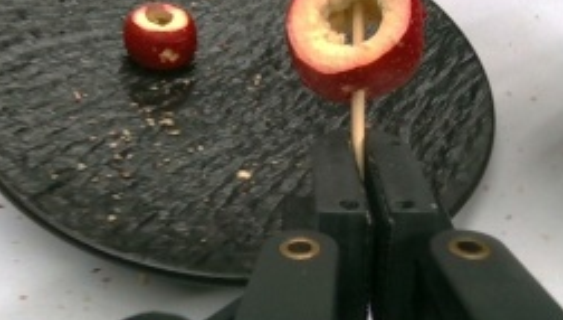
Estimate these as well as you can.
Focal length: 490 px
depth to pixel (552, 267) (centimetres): 18.0
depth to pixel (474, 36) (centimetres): 27.1
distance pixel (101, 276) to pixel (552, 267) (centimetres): 16.1
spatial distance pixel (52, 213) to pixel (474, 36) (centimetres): 23.5
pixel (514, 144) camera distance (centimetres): 21.9
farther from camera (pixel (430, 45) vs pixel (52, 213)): pixel (430, 45)
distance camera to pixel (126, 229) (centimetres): 14.5
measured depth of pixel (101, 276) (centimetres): 15.6
